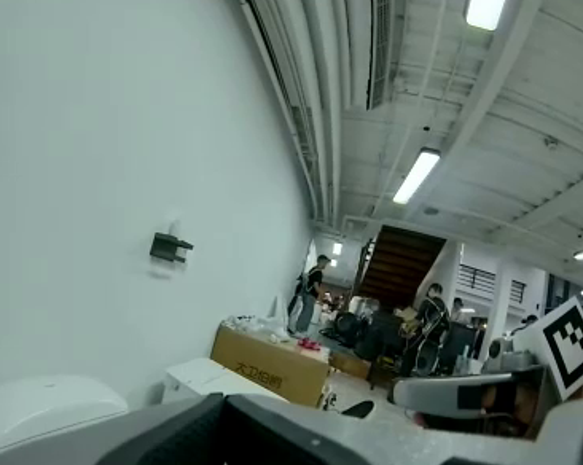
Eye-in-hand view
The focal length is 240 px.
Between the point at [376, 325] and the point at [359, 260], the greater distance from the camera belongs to the point at [359, 260].
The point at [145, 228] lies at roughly 0.8 m from the camera.
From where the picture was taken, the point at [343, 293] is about 5.3 m away.
